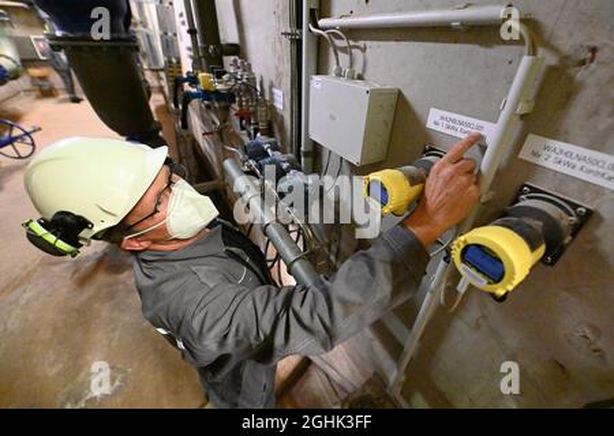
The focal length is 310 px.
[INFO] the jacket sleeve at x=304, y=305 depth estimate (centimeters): 61.5
